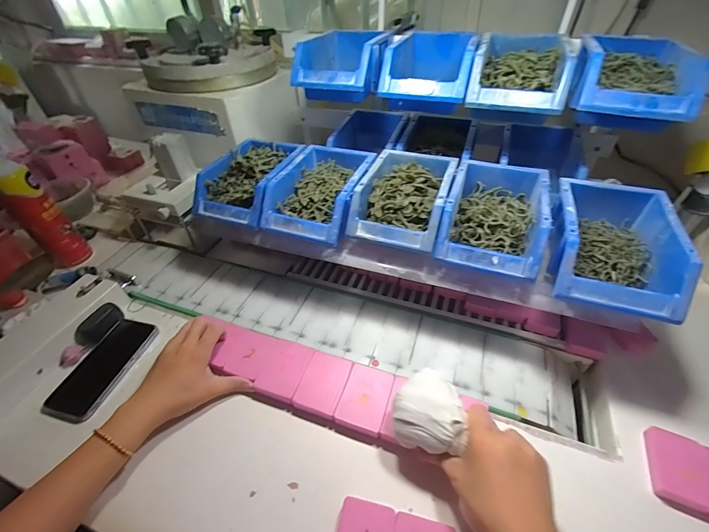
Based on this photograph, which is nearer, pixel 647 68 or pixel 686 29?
pixel 647 68

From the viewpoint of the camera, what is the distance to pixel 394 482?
14.17 inches

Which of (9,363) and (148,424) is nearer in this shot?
(148,424)

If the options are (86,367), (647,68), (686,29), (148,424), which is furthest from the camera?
(686,29)

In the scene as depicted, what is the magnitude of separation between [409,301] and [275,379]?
0.245 meters

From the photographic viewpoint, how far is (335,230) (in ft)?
1.440

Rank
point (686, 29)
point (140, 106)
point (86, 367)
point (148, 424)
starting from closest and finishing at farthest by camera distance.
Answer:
point (148, 424) < point (86, 367) < point (140, 106) < point (686, 29)

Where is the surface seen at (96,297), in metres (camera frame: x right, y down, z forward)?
(-0.410, 0.051, 0.517)

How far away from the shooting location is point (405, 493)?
0.353m

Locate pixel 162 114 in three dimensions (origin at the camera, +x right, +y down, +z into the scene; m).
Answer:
(-0.382, -0.302, 0.646)

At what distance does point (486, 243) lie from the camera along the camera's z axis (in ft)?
1.409

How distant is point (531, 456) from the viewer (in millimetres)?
293

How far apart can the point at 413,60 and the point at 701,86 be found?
15.21 inches

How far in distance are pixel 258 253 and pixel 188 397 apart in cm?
38.0

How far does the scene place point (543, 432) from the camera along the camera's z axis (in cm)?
39.2

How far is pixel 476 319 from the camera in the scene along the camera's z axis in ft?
1.682

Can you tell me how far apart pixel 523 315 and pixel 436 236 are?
0.660 ft

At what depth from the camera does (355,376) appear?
42.8cm

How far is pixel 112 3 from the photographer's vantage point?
41.90 inches

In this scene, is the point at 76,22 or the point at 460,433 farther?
the point at 76,22

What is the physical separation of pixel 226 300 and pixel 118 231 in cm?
40.0

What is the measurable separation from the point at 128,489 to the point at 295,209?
39.2 centimetres

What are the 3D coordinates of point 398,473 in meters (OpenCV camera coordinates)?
(0.050, 0.233, 0.365)
